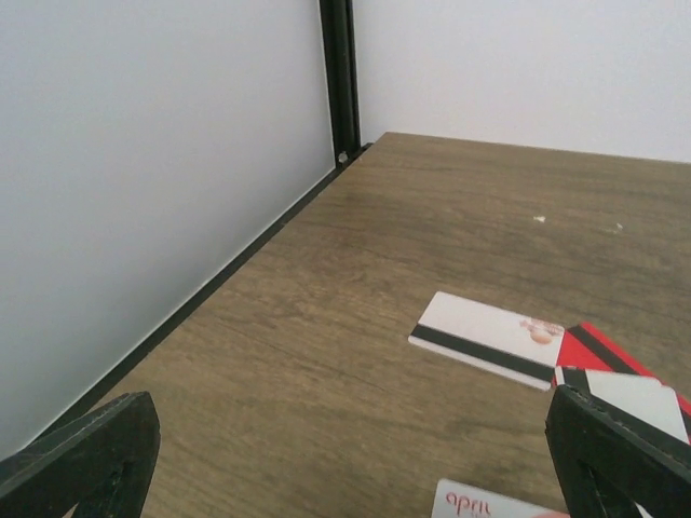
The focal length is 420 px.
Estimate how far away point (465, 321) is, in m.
0.281
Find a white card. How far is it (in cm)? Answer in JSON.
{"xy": [510, 344], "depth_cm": 26.2}
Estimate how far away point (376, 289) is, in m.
0.314
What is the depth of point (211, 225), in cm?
40.1
